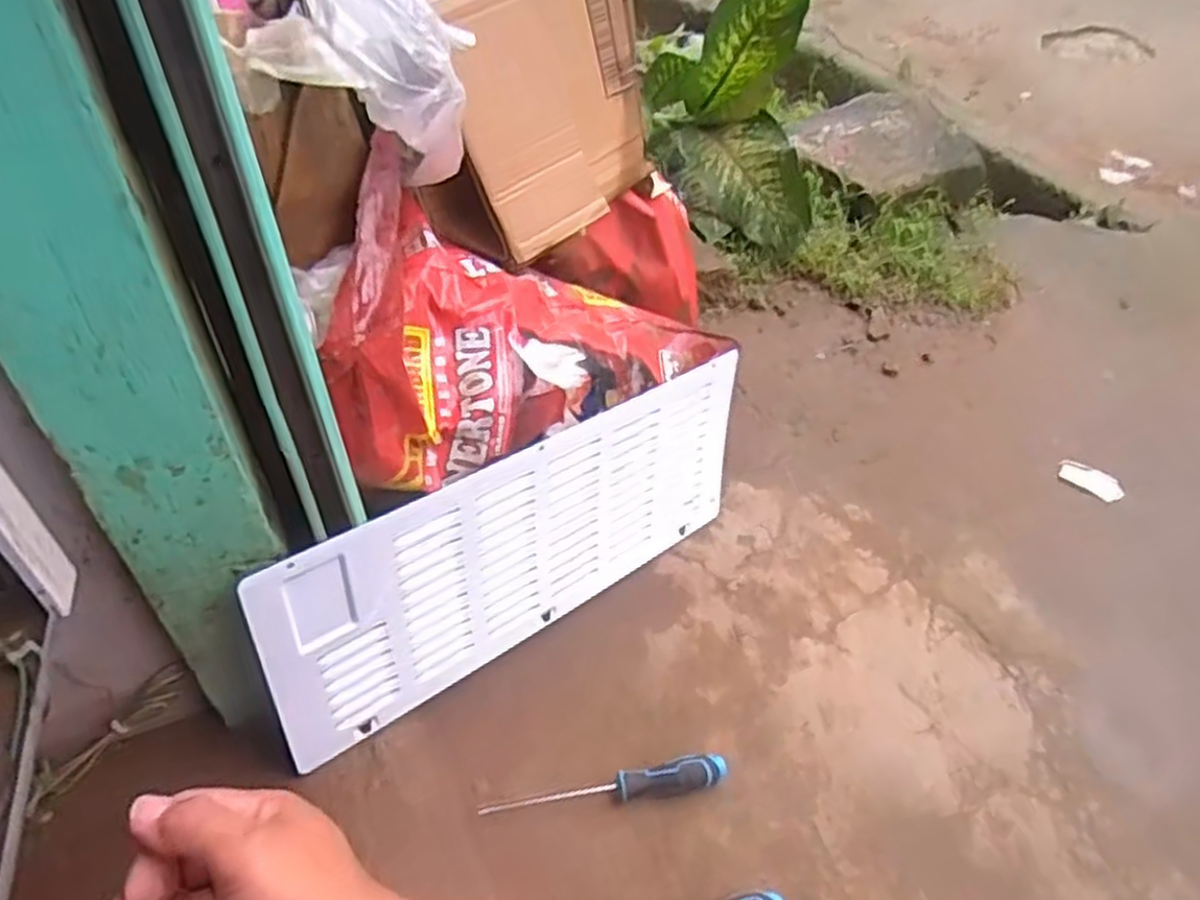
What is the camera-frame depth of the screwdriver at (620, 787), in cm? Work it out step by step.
Edges: (476, 814), (726, 759)
True size across the line of sight ≈ 25.6 cm
Apparent size = sqrt((726 - 476)^2 + (814 - 759)^2) = 256 px
Focal length ≈ 800 px
Distance = focal length * true size / apparent size = 800 * 25.6 / 256 = 80.0 cm
